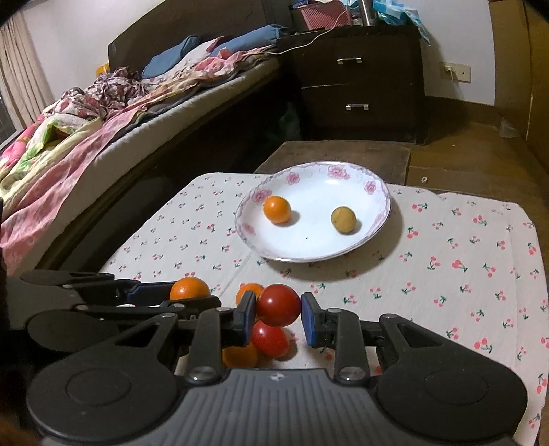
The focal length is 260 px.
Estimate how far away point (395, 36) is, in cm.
61.9
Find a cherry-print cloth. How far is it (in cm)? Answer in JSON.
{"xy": [463, 274], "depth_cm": 20.4}
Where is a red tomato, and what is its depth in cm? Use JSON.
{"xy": [278, 305], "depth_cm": 13.6}
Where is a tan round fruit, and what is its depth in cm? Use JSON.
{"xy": [343, 219], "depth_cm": 27.0}
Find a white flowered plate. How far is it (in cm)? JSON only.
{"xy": [308, 247], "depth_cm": 28.1}
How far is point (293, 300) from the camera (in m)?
0.14
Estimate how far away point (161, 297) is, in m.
0.19
